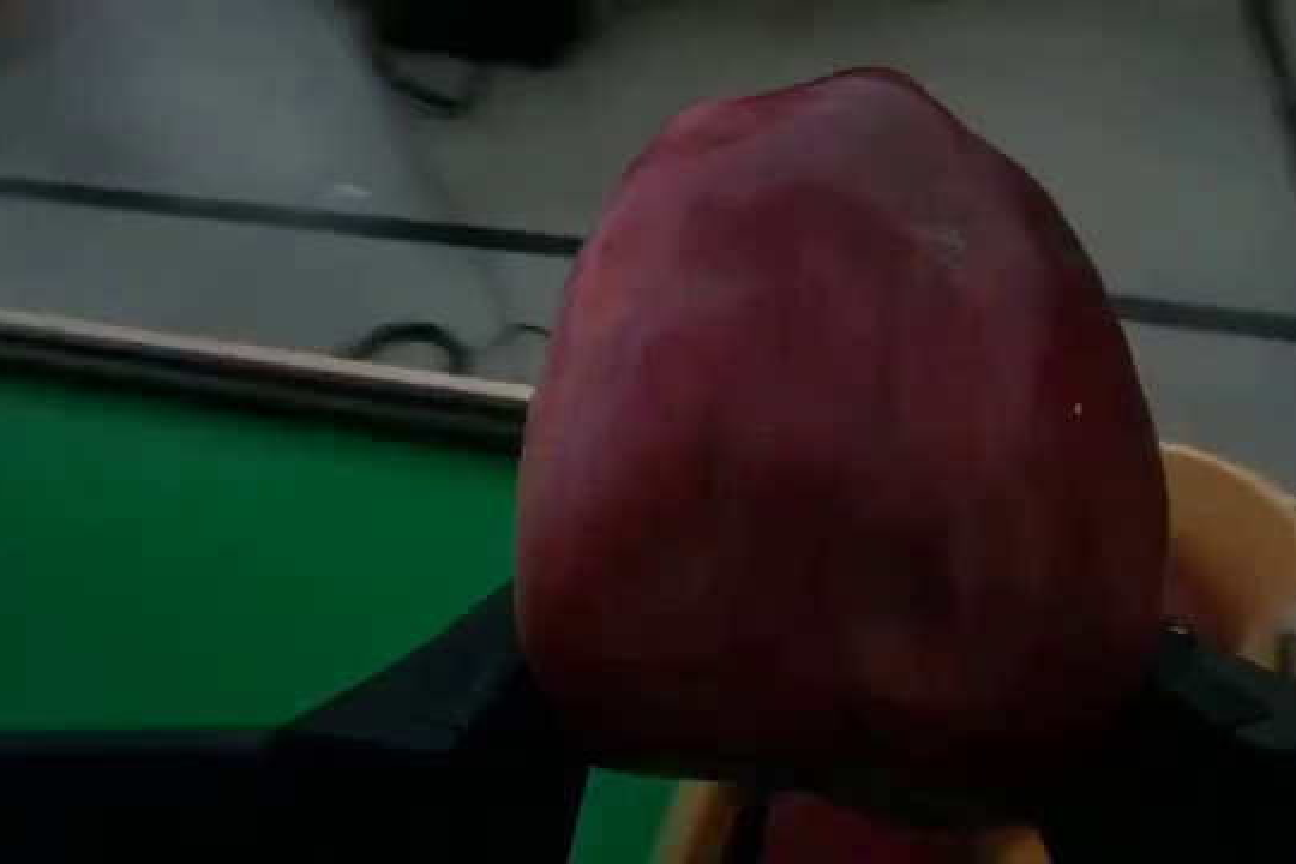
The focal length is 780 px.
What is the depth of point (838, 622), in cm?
6.4
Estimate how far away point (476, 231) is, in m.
1.723
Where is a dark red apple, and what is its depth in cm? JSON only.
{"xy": [838, 409], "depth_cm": 6.5}
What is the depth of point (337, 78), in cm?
209.9
